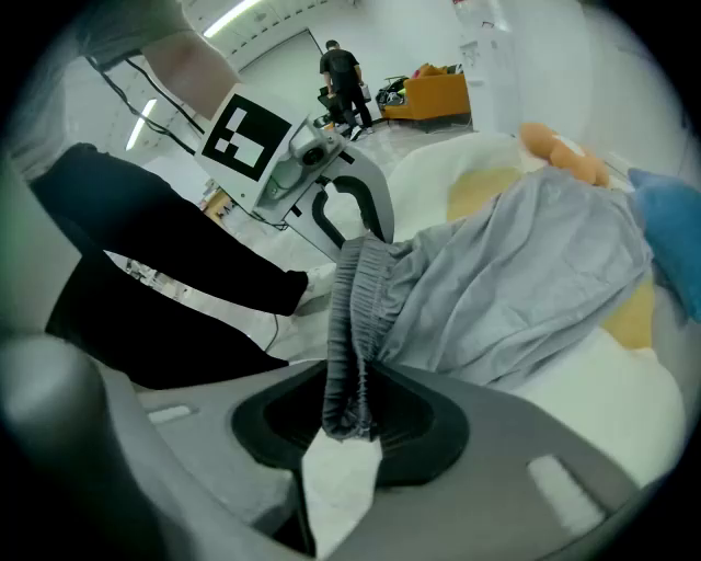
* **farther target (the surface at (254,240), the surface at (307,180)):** the surface at (254,240)
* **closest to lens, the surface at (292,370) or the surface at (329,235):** the surface at (292,370)
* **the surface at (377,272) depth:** 14 cm
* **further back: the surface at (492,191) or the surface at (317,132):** the surface at (492,191)
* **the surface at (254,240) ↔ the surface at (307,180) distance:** 127 cm
